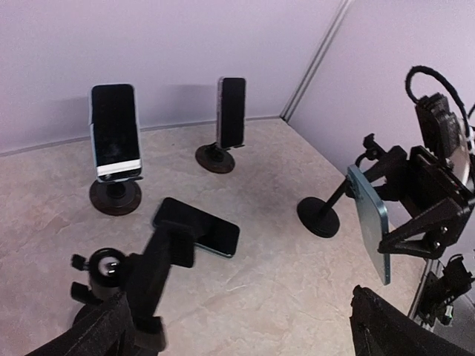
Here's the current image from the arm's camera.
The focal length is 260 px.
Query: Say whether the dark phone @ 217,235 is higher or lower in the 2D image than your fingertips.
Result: higher
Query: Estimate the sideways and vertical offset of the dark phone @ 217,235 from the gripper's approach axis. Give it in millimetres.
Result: left 36 millimetres and down 193 millimetres
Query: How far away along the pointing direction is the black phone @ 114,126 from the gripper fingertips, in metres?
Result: 0.290 metres
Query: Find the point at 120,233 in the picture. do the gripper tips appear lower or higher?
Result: lower
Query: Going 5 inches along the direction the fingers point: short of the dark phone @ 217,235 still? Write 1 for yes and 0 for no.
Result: 1
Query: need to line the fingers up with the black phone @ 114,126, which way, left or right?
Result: left
